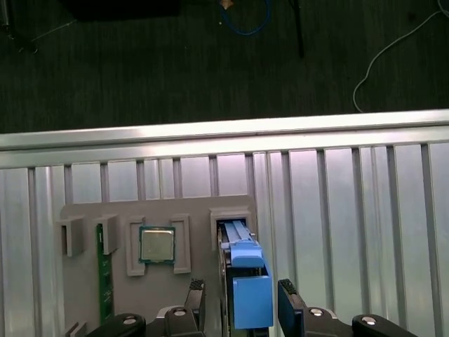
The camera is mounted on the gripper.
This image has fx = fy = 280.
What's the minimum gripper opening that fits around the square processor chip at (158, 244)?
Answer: Roughly 3.5 centimetres.
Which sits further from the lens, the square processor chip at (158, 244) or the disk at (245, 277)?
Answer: The square processor chip.
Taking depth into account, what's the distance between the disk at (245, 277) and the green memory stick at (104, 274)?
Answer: Roughly 18.8 centimetres.
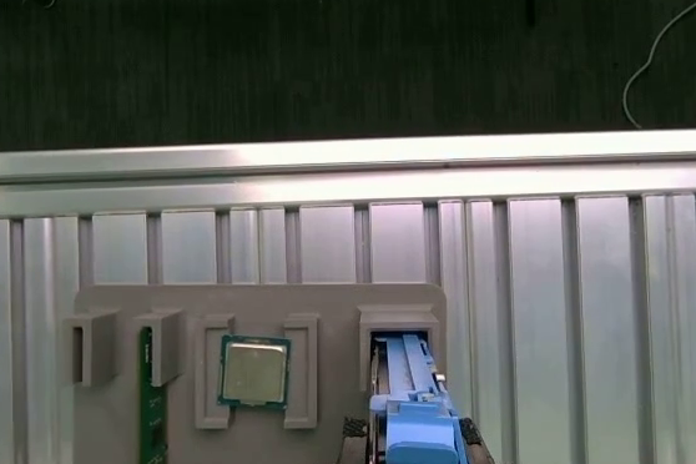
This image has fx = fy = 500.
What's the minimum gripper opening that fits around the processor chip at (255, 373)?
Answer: Roughly 3.6 centimetres.
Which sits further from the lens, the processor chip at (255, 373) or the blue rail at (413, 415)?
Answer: The processor chip.
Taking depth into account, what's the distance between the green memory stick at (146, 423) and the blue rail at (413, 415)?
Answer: Roughly 18.0 centimetres.
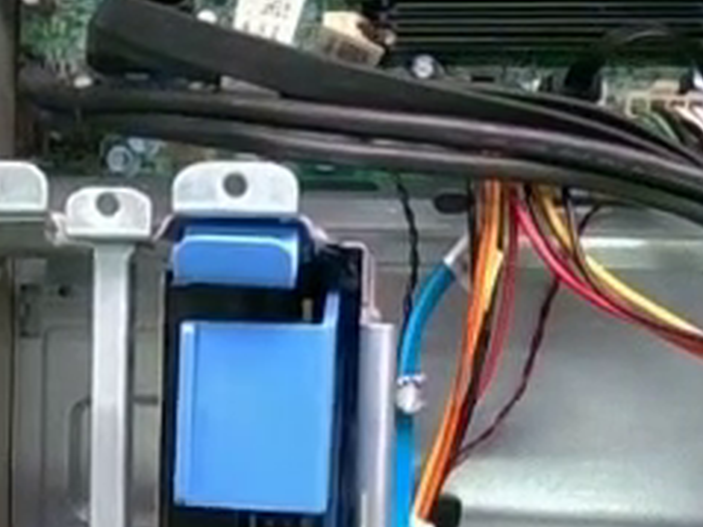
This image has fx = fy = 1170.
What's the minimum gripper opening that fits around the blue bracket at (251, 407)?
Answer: Roughly 2.2 centimetres.
